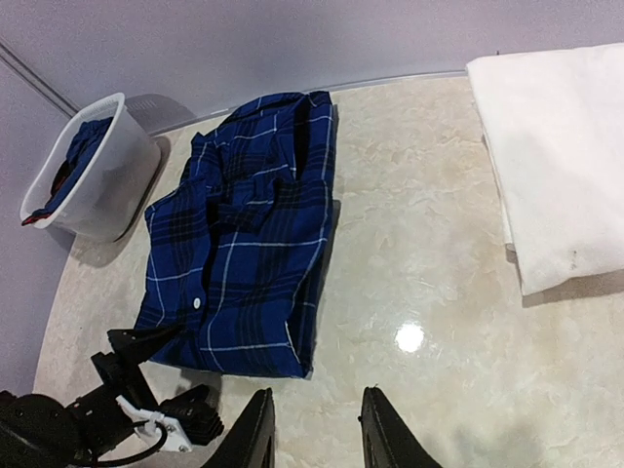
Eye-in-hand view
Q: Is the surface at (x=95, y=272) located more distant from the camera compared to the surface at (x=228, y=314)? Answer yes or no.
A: Yes.
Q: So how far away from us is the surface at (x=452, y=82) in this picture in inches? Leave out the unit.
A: 15.9
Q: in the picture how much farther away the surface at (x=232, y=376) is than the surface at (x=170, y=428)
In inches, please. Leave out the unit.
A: 5.1
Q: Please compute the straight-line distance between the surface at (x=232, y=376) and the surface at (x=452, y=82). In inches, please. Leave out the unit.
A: 18.6
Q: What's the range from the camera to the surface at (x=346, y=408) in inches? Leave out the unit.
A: 11.2
